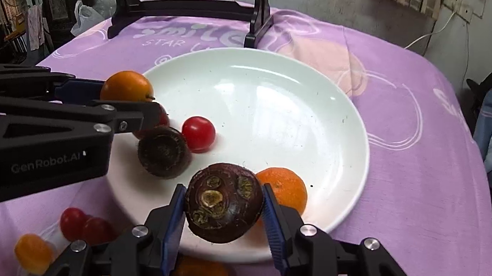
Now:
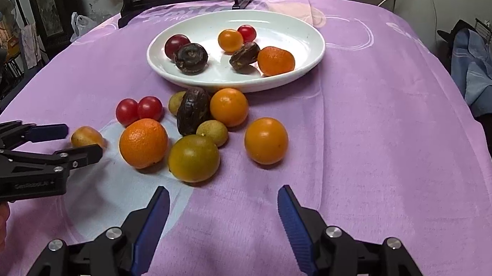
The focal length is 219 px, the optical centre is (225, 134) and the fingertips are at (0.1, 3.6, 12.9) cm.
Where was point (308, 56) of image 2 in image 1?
[344, 168]
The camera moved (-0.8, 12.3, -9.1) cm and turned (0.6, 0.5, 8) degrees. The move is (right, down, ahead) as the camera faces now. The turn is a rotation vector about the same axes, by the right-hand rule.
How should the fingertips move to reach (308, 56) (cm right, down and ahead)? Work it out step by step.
Same point in image 1: (344, 168)
Lens distortion: too large to triangulate
Estimated depth ≈ 26.9 cm
Right of the camera ≈ 11.3 cm
Down from the camera ≈ -10.7 cm
Offset = (right, down, depth) - fingertips = (11.3, -10.7, 26.9) - (0.1, 3.6, 12.9) = (11.2, -14.3, 14.0) cm
Would the fingertips close on that exact spot? no
